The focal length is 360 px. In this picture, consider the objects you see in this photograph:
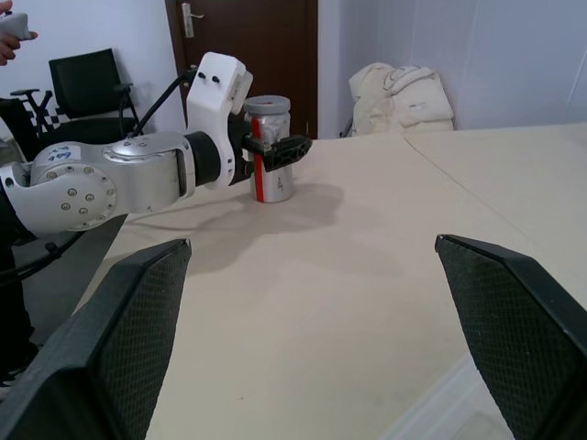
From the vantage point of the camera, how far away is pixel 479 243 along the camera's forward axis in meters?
0.087

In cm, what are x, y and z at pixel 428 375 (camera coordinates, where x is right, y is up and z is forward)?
(8.4, -9.2, 20.6)

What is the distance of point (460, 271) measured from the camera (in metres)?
0.090

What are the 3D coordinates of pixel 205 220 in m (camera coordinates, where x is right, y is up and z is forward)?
(-0.083, -0.004, 0.380)

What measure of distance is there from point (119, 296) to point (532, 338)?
2.98 inches

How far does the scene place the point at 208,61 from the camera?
0.315 m

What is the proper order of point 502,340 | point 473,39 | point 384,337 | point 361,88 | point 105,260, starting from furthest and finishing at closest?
1. point 361,88
2. point 473,39
3. point 105,260
4. point 384,337
5. point 502,340

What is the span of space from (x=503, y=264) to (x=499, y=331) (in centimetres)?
1.4

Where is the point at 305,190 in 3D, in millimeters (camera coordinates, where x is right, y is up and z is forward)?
(25, 32, 434)

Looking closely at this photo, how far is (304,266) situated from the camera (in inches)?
12.08

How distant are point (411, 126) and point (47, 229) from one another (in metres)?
0.995

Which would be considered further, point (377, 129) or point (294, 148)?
point (377, 129)

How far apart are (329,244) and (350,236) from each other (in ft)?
0.080

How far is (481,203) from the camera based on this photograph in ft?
1.311

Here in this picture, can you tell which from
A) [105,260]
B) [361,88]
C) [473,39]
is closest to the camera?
[105,260]

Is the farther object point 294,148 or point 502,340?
point 294,148

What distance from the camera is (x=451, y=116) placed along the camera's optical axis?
41.48 inches

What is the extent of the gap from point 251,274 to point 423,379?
0.493 feet

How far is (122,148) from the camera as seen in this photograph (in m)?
0.274

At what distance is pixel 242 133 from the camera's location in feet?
1.130

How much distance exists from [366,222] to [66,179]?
0.265 meters

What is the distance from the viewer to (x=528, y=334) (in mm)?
65

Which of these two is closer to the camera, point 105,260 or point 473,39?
point 105,260
